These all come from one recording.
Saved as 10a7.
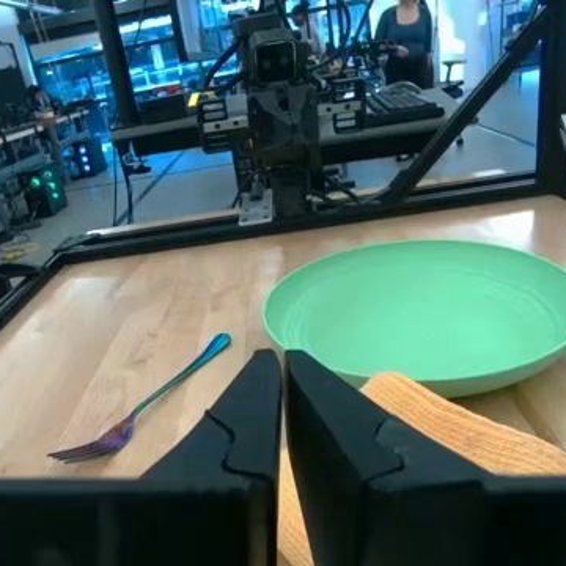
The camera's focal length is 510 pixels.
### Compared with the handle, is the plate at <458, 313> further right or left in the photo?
right

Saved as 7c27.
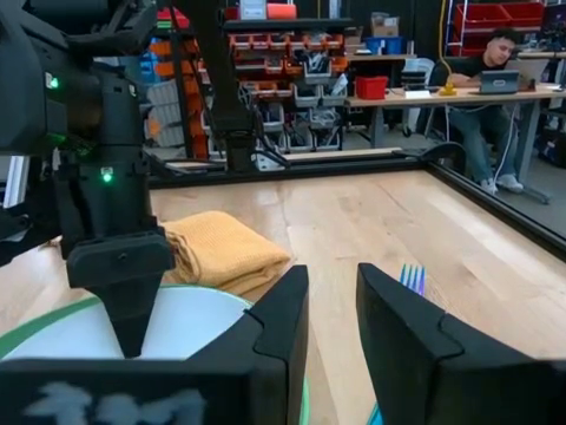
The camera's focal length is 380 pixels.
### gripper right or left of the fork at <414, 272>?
left

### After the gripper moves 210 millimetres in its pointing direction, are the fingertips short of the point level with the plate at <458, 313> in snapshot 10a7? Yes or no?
yes

